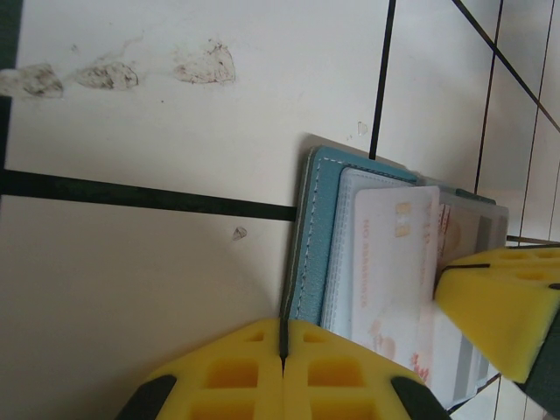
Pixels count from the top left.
Seen from the wrist camera, the wallet seen at <313, 227> sits off the gripper axis vertically, at 3 centimeters up.
Relative to the camera, the wallet seen at <313, 227> sits at a depth of 9 centimeters.
